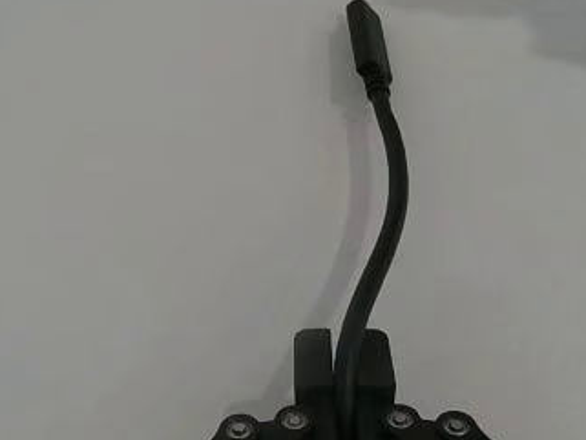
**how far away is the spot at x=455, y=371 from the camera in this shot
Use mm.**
172 mm

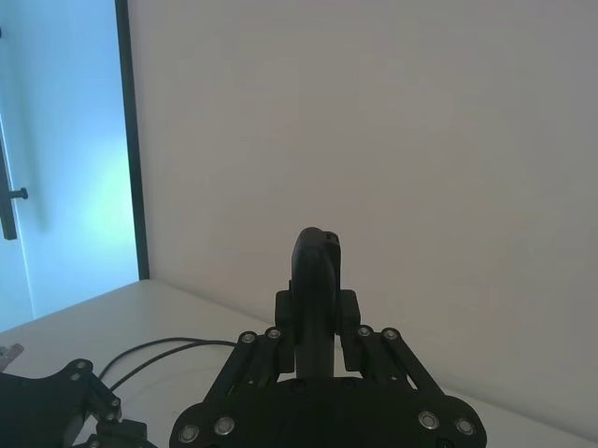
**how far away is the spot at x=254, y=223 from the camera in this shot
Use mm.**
609 mm

